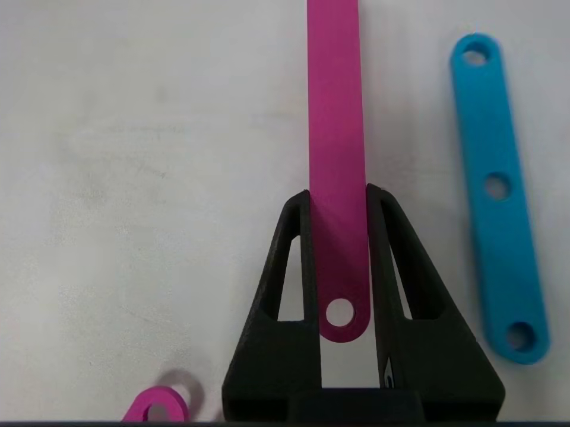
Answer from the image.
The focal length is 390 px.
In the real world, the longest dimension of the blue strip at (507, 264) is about 11.5 centimeters.
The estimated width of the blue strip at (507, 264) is 1.8 centimeters.
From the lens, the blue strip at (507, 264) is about 12.5 centimeters away.
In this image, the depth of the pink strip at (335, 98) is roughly 13.0 centimeters.
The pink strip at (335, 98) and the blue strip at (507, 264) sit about 7.9 centimeters from each other.
